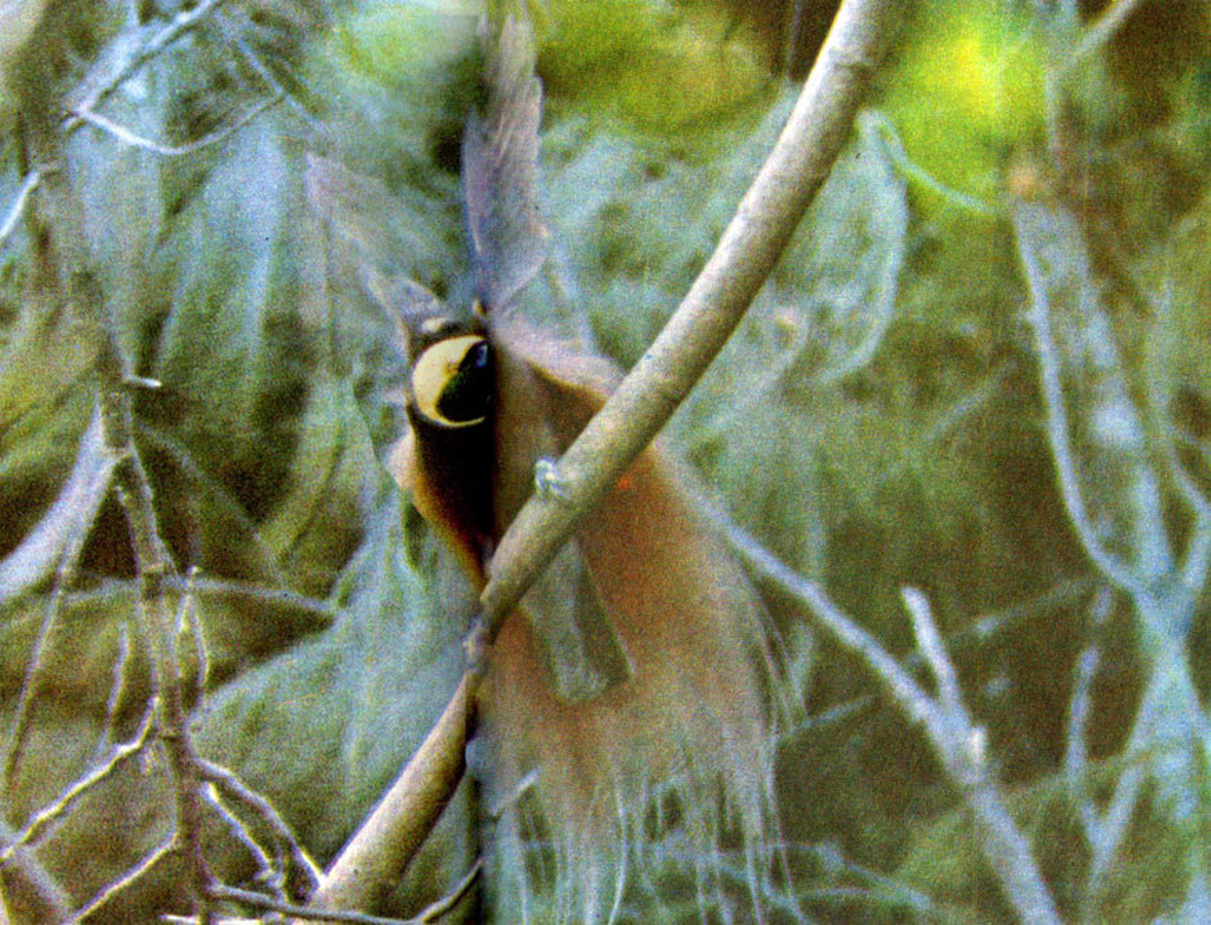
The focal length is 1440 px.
The point at (806,6) lies at roughly 67.6cm from the camera.
Looking through the camera, the thin twig near (935,725) is about 66.7cm away.
The z-distance from the camera to the bird is 78.3cm.
Seen from the camera, the point at (320,400) lies at a depth of 78.3cm.
